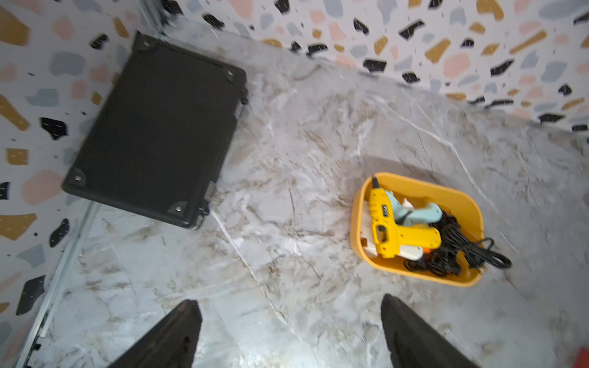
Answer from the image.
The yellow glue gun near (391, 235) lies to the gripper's right.
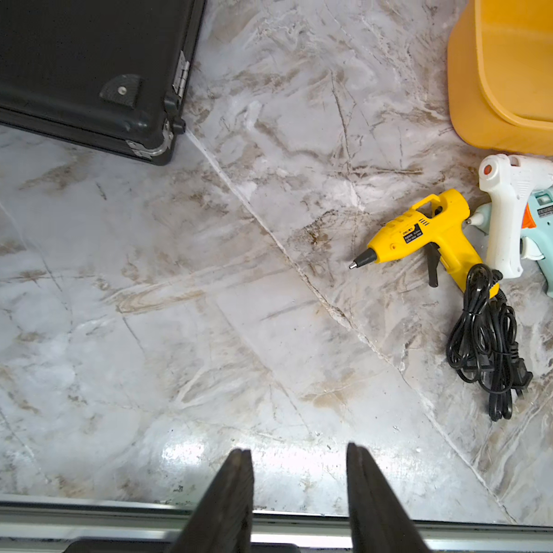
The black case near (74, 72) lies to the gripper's left.
